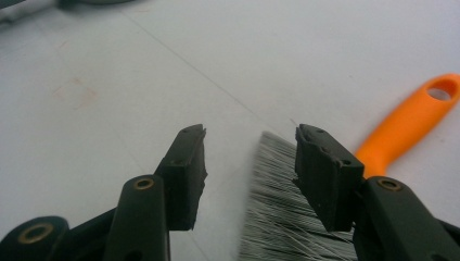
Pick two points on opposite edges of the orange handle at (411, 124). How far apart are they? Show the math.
Physical span ~ 2.6 cm
Endpoints: (395, 109), (423, 136)
Apparent span = sqrt((423 - 395)**2 + (136 - 109)**2) = 39 px
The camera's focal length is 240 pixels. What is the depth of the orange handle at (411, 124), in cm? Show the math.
Depth = focal length * physical span / apparent span = 240 * 2.6 / 39 = 16.0 cm
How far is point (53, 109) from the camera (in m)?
0.218
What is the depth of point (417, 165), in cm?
15.3
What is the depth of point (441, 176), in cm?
14.7
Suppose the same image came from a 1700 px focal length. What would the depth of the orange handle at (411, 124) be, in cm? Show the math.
Depth = focal length * physical span / apparent span = 1700 * 2.6 / 39 = 113.3 cm
